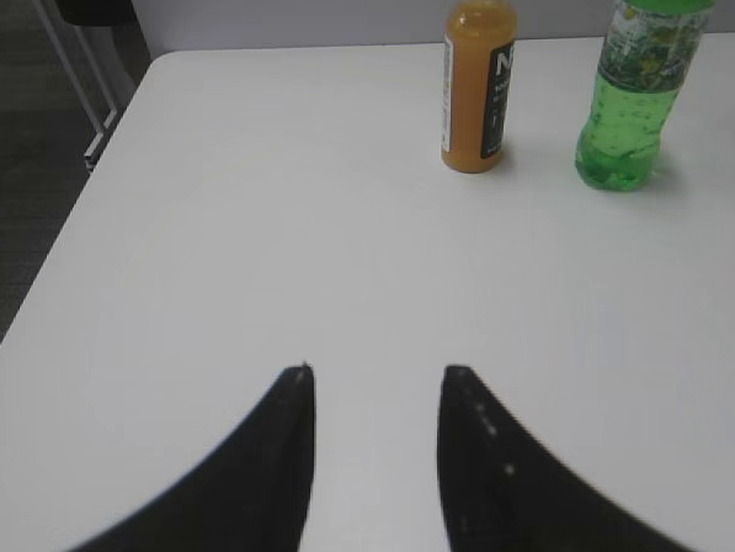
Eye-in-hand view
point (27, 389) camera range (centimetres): 37.8
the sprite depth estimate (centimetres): 40.3
